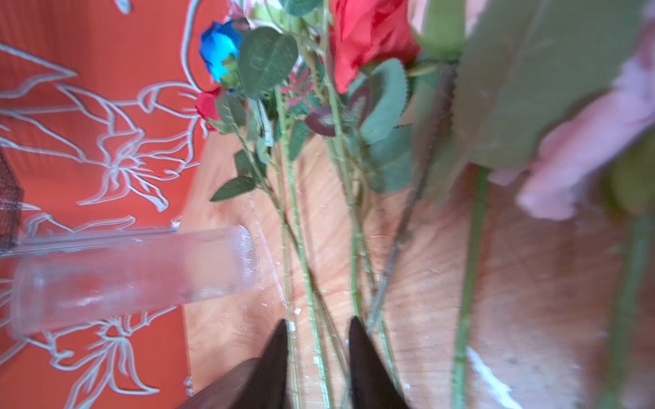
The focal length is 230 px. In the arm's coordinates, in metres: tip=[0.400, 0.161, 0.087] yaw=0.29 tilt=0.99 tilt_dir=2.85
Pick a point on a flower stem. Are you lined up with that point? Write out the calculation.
Flower stem: at (481, 183)
Going straight down, the gripper lands at: (409, 287)
Error right in the image ~ 0.038 m
Error up in the image ~ 0.057 m
Image right, in the arm's axes = (cos(yaw), sin(yaw)) = (cos(0.29), sin(0.29)) = (0.958, 0.286)
Image up, in the arm's axes = (-sin(yaw), cos(yaw)) = (-0.286, 0.958)
Move = error right * image right + error up * image up = 0.038 * (0.958, 0.286) + 0.057 * (-0.286, 0.958) = (0.020, 0.065) m
Target = tip + move = (0.400, 0.161) + (0.020, 0.065) = (0.420, 0.226) m
Distance to move = sqrt(0.020**2 + 0.065**2) = 0.068 m
Lined up (within 0.02 m)? 0.068 >= 0.02, so no
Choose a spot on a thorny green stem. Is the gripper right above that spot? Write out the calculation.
Thorny green stem: at (321, 365)
Going straight down, the gripper lands at: (409, 287)
Error right in the image ~ -0.078 m
Error up in the image ~ -0.083 m
Image right, in the arm's axes = (cos(yaw), sin(yaw)) = (cos(0.29), sin(0.29)) = (0.958, 0.286)
Image up, in the arm's axes = (-sin(yaw), cos(yaw)) = (-0.286, 0.958)
Move = error right * image right + error up * image up = -0.078 * (0.958, 0.286) + (-0.083) * (-0.286, 0.958) = (-0.051, -0.102) m
Target = tip + move = (0.400, 0.161) + (-0.051, -0.102) = (0.349, 0.059) m
Distance to move = sqrt((-0.051)**2 + (-0.102)**2) = 0.114 m
Lined up (within 0.02 m)? 0.114 >= 0.02, so no
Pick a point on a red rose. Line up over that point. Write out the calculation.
Red rose: at (372, 33)
Going straight down, the gripper lands at: (409, 287)
Error right in the image ~ 0.013 m, ignoring height (the point only appears left of the landing spot because of the viewpoint)
Error up in the image ~ 0.117 m
Image right, in the arm's axes = (cos(yaw), sin(yaw)) = (cos(0.29), sin(0.29)) = (0.958, 0.286)
Image up, in the arm's axes = (-sin(yaw), cos(yaw)) = (-0.286, 0.958)
Move = error right * image right + error up * image up = 0.013 * (0.958, 0.286) + 0.117 * (-0.286, 0.958) = (-0.021, 0.116) m
Target = tip + move = (0.400, 0.161) + (-0.021, 0.116) = (0.379, 0.277) m
Distance to move = sqrt((-0.021)**2 + 0.116**2) = 0.118 m
Lined up already (within 0.02 m)? 0.118 >= 0.02, so no
